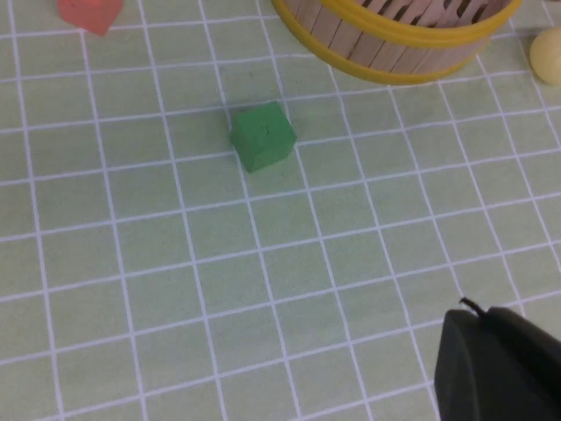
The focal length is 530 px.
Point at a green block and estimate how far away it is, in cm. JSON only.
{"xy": [262, 135], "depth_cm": 37.6}
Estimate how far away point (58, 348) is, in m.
0.333
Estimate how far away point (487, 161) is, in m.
0.454
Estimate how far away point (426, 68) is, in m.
0.434
